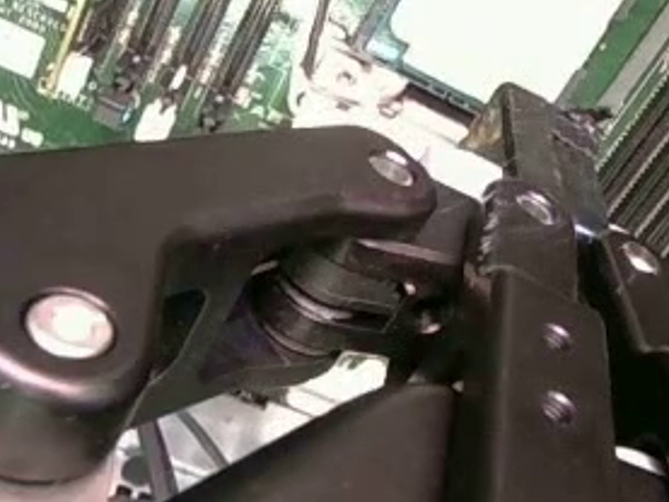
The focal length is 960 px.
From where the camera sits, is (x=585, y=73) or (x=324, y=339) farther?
(x=585, y=73)

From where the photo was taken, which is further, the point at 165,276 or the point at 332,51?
the point at 332,51

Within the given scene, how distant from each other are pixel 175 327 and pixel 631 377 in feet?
0.163

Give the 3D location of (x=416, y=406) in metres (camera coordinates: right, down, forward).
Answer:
(0.007, 0.014, 0.085)

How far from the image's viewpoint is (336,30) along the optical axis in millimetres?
218

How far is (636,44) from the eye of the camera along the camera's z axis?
0.213m

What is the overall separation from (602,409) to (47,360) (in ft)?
0.155

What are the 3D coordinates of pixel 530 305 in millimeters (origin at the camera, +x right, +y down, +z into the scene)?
(20, 5, 96)

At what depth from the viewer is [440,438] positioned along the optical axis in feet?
0.269

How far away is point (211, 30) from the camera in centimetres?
22.1

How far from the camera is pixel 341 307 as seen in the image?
0.360ft

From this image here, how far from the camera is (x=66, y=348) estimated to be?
0.070 m

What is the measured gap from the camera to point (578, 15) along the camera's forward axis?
203 mm

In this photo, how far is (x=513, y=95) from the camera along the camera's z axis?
157 mm

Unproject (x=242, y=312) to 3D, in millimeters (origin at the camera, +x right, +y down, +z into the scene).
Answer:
(-10, 7, 110)

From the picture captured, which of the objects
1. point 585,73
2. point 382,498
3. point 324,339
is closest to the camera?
point 382,498

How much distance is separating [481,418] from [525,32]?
14.6cm

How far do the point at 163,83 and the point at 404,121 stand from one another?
0.056 meters

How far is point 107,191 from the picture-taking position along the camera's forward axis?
0.086 metres

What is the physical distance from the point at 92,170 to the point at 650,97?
0.167m

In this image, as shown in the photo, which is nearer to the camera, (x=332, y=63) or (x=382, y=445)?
(x=382, y=445)

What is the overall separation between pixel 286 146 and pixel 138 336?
39 mm

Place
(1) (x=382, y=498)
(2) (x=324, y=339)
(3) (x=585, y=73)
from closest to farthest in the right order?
(1) (x=382, y=498)
(2) (x=324, y=339)
(3) (x=585, y=73)
